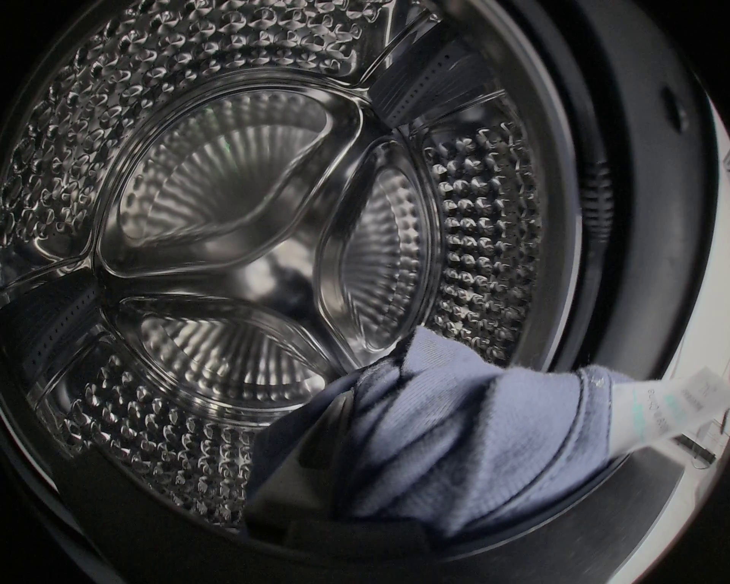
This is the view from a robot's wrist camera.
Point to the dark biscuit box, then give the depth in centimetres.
Not found.
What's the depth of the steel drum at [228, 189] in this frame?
16.7 cm.
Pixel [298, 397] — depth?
26.3 cm.
